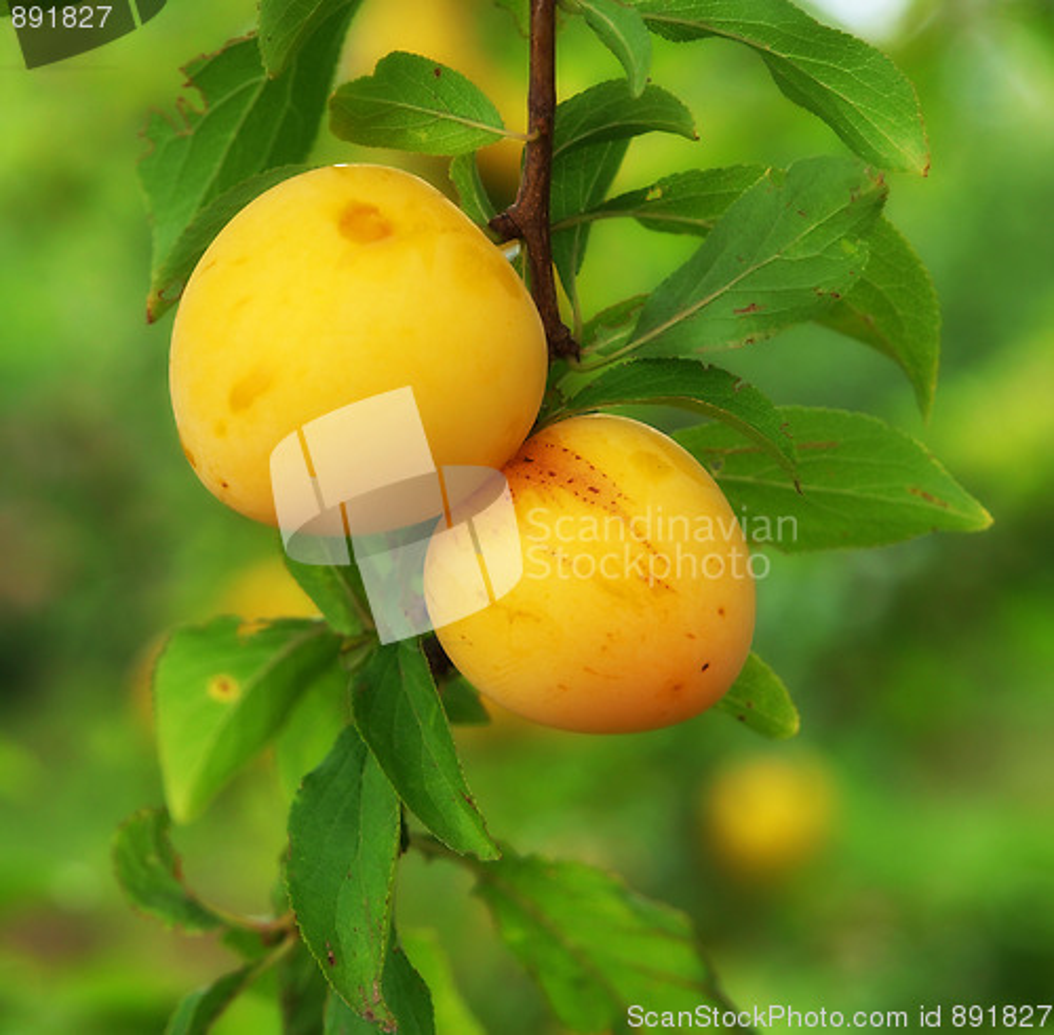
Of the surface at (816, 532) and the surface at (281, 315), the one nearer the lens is the surface at (281, 315).
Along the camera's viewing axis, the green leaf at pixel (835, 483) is 16.2 cm out.
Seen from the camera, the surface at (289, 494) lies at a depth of 13.2 cm.
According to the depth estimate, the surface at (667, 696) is 14.0 cm from the camera.
